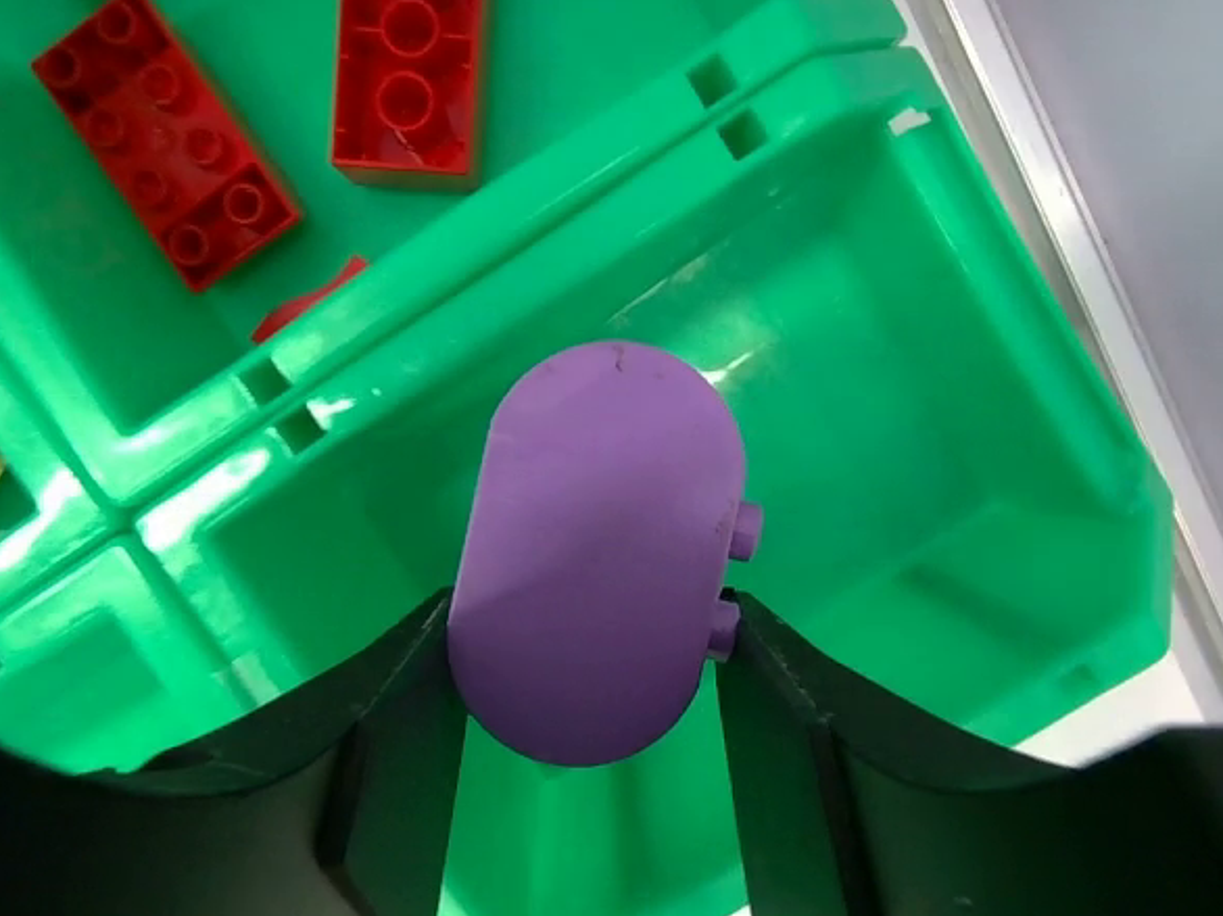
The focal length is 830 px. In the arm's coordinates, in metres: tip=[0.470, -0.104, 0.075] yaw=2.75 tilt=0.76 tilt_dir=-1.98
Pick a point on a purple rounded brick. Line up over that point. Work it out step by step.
Purple rounded brick: at (591, 616)
Going straight down, the gripper lands at: (592, 608)
Error right in the image: about 0.000 m
Error up in the image: about 0.005 m
Image right, in the arm's axes = (cos(yaw), sin(yaw)) = (cos(2.75), sin(2.75)) = (-0.924, 0.382)
Image up, in the arm's axes = (-sin(yaw), cos(yaw)) = (-0.382, -0.924)
Move = error right * image right + error up * image up = 0.000 * (-0.924, 0.382) + 0.005 * (-0.382, -0.924) = (-0.002, -0.005) m
Goal = tip + move = (0.470, -0.104) + (-0.002, -0.005) = (0.468, -0.109) m
Length of the move = sqrt((-0.002)^2 + (-0.005)^2) = 0.005 m
Lined up already (within 0.02 m)? 0.005 < 0.02, so yes
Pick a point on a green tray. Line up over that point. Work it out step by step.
Green tray: at (739, 184)
Going straight down, the gripper lands at: (592, 608)
Error right in the image: about 0.025 m
Error up in the image: about 0.073 m
Image right, in the arm's axes = (cos(yaw), sin(yaw)) = (cos(2.75), sin(2.75)) = (-0.924, 0.382)
Image up, in the arm's axes = (-sin(yaw), cos(yaw)) = (-0.382, -0.924)
Move = error right * image right + error up * image up = 0.025 * (-0.924, 0.382) + 0.073 * (-0.382, -0.924) = (-0.051, -0.058) m
Goal = tip + move = (0.470, -0.104) + (-0.051, -0.058) = (0.419, -0.162) m
Length of the move = sqrt((-0.051)^2 + (-0.058)^2) = 0.077 m
Lined up already (within 0.02 m)? 0.077 >= 0.02, so no
